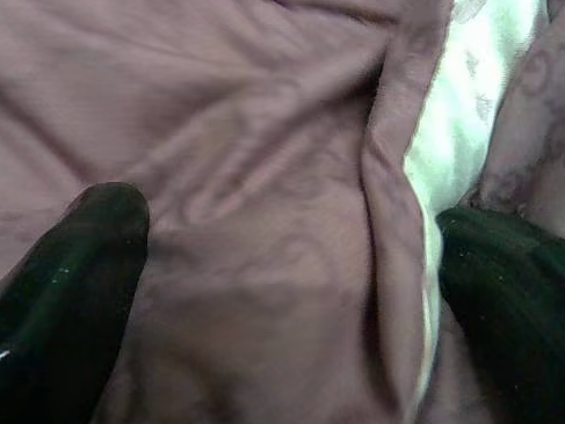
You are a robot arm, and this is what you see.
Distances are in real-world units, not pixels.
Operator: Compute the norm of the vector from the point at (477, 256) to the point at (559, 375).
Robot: 21 millimetres
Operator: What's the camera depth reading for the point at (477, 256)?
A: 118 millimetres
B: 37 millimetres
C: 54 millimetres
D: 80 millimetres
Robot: D
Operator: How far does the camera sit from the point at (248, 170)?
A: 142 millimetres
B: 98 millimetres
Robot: B
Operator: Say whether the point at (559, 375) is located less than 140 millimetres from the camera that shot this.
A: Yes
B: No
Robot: A
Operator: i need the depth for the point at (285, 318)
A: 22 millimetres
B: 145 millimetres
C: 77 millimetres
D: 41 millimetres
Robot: C
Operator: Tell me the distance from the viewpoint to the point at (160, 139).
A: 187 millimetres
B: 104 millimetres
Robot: B
